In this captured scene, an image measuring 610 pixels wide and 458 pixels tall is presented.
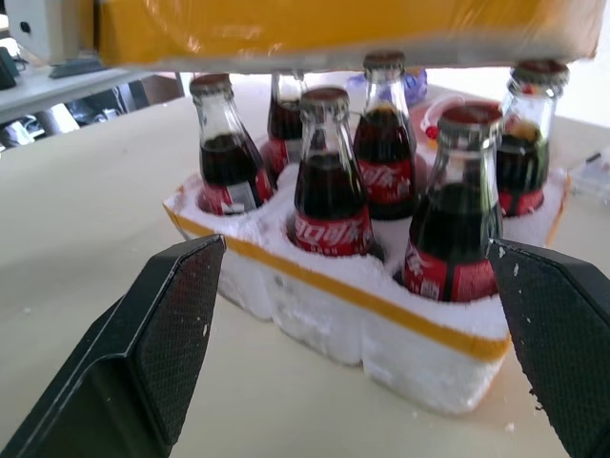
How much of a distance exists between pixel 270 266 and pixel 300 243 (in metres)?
0.025

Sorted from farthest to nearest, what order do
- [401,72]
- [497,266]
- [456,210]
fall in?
[401,72], [456,210], [497,266]

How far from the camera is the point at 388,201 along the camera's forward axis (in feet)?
0.896

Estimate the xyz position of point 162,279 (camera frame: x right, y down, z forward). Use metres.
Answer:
(-0.027, 0.010, 0.072)

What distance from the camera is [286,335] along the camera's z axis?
0.310 m

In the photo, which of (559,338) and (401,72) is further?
(401,72)

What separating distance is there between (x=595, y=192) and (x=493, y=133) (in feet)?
1.129

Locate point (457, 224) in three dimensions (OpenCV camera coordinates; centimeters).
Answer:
(7.6, -0.2, 18.2)

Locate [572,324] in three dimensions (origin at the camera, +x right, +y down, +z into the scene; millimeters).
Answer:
(49, 18, 67)

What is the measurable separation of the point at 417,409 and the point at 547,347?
0.203 m

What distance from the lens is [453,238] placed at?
0.185 metres

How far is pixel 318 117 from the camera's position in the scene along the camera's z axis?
0.656 feet

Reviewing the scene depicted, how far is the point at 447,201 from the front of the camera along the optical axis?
7.19 inches

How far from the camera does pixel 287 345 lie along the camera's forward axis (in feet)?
0.988

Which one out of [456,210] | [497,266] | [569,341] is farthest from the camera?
[456,210]

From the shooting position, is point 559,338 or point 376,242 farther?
point 376,242

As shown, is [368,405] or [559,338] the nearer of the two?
[559,338]

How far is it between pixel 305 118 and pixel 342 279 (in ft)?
0.294

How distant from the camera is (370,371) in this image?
25.2 cm

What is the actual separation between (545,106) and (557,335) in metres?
0.194

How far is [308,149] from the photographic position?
0.216 meters

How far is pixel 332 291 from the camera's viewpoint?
215 millimetres
